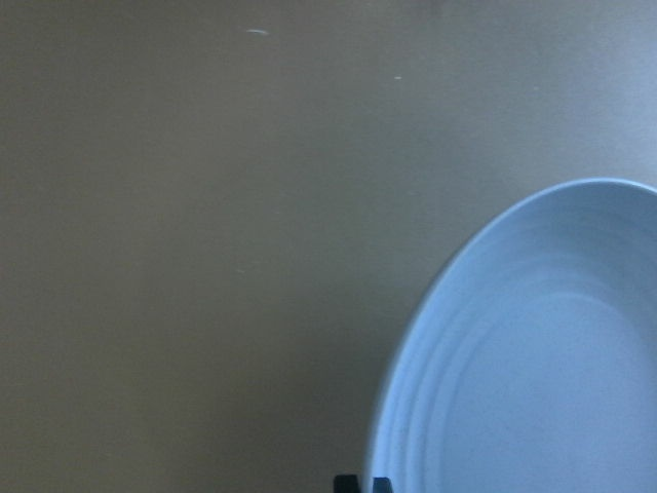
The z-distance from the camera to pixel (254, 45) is 22.4 centimetres.
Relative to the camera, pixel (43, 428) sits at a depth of 19.0 centimetres.
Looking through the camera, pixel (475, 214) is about 26.5 centimetres away.
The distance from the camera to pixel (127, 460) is 20.0 centimetres.
